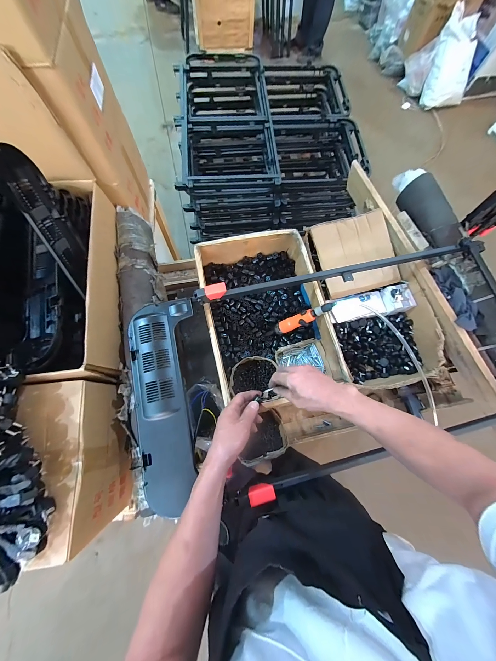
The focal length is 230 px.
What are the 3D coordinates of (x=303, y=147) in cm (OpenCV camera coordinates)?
(38.1, -123.6, 155.7)

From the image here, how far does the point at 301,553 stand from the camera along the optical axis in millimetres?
290

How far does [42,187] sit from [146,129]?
83.28 inches

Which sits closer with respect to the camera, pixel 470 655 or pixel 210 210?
pixel 470 655

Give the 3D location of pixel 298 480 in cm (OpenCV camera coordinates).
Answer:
(11.2, 33.1, 50.6)

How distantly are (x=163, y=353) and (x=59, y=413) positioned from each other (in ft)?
0.817

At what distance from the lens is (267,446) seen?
0.710 metres

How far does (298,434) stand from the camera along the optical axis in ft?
2.537

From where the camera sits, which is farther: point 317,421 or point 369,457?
point 317,421

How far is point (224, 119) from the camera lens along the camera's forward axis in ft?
4.552

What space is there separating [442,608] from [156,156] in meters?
2.594

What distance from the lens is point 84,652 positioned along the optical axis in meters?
1.159

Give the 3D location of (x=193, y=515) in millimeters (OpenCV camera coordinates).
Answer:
(-88, 303, 375)

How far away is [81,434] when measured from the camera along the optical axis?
0.497m

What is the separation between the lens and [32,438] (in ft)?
1.633

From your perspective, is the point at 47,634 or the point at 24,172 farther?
the point at 47,634

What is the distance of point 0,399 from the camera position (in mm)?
447

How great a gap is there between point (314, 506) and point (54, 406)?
1.924 feet

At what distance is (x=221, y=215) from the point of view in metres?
1.429

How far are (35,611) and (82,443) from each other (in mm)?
1498

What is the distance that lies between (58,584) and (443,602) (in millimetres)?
1863

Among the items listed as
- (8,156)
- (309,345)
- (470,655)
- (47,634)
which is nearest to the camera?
(470,655)

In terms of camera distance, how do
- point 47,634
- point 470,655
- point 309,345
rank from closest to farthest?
point 470,655 → point 309,345 → point 47,634
